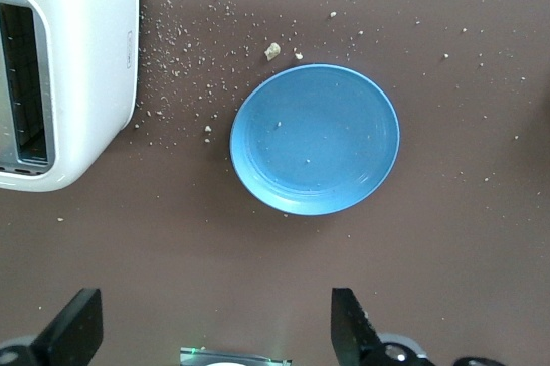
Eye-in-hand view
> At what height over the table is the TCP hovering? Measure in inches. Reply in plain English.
The tips are 12.6 inches up.
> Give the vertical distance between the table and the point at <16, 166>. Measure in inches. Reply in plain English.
It's 6.1 inches up.
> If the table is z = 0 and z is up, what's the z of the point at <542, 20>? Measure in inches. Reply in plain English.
Its height is 0.0 inches.
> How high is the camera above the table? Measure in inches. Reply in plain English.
It's 17.2 inches up.
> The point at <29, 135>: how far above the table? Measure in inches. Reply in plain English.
It's 5.5 inches up.
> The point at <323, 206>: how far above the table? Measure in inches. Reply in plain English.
Its height is 0.8 inches.
